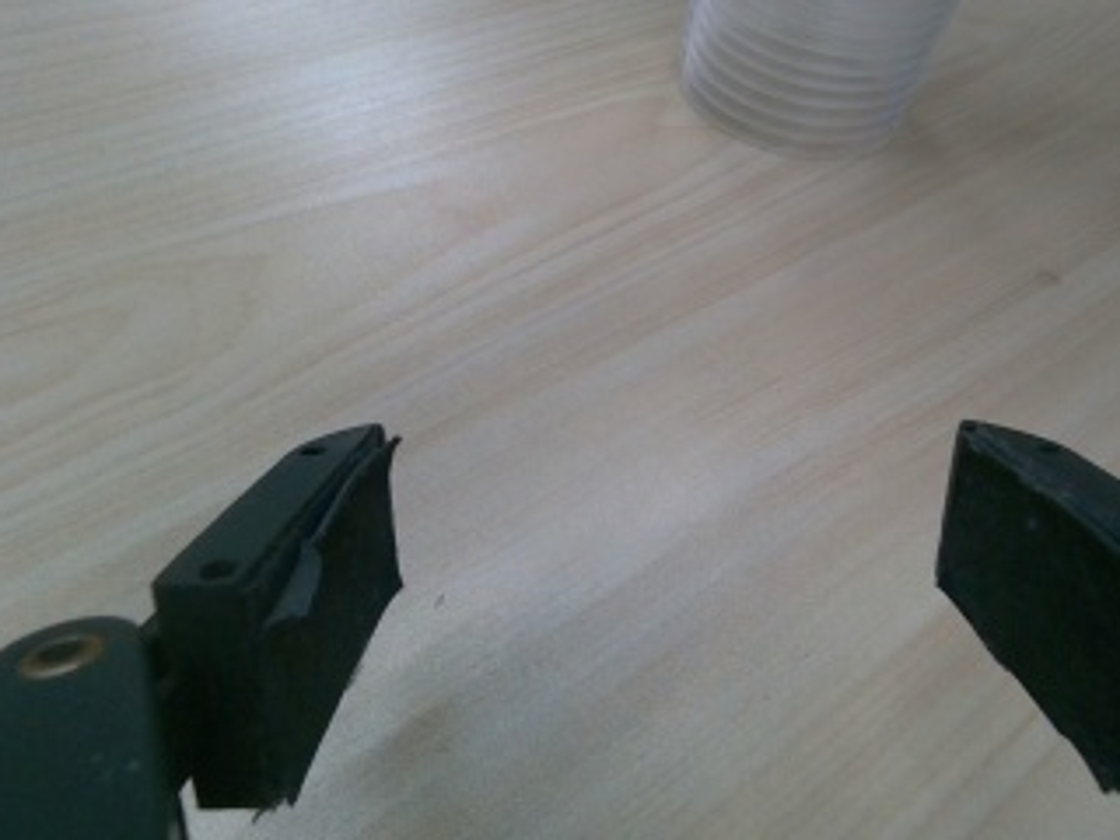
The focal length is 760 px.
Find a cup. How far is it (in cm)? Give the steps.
Pixel: (803, 68)
Endpoints: (684, 78), (918, 78)
Size in the image = 918 − 684 = 234 px
Real size ≈ 6.4 cm
Depth = focal length × real size / size in the image = 760 × 6.4 / 234 = 20.8 cm
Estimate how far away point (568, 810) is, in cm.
11.9
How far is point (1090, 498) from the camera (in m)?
0.08
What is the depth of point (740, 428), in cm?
16.3
